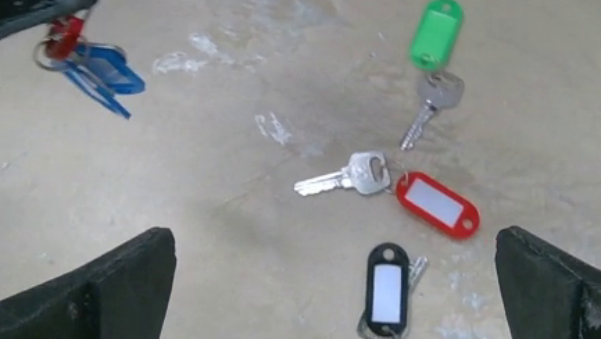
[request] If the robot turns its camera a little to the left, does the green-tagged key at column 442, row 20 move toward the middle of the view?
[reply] no
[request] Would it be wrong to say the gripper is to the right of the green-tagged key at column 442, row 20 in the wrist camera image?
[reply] yes
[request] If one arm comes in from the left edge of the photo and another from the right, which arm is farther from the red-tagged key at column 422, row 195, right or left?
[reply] left
